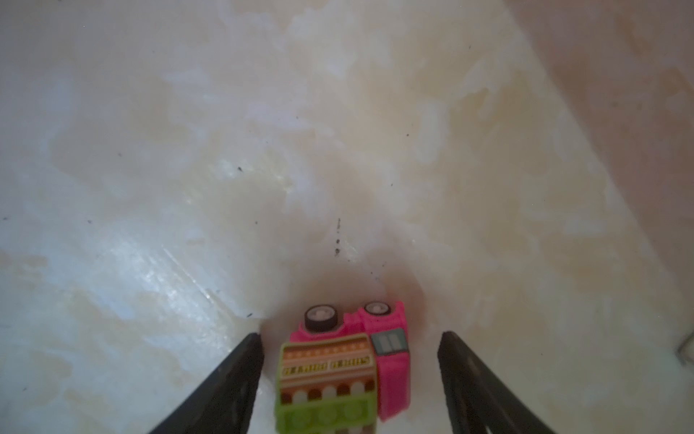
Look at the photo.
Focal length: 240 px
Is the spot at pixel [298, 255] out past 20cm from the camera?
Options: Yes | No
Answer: No
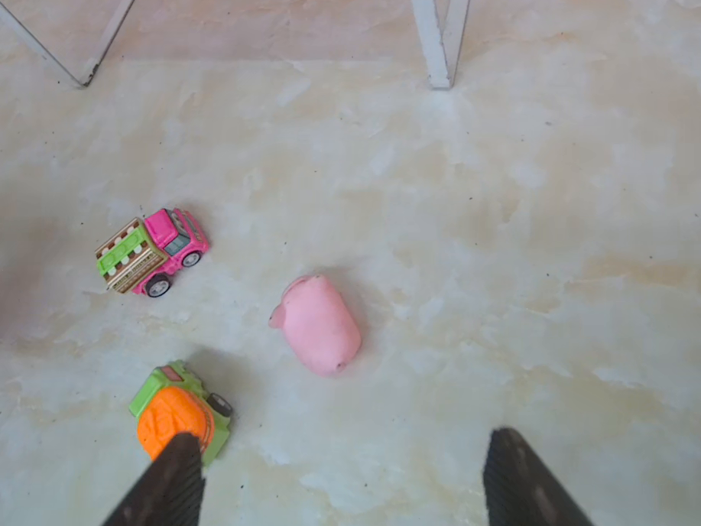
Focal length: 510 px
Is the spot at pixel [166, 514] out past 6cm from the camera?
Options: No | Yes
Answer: Yes
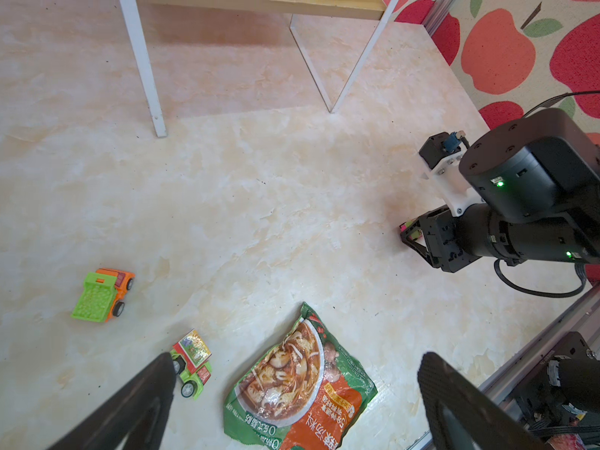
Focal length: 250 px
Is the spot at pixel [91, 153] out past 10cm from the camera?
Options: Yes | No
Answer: Yes
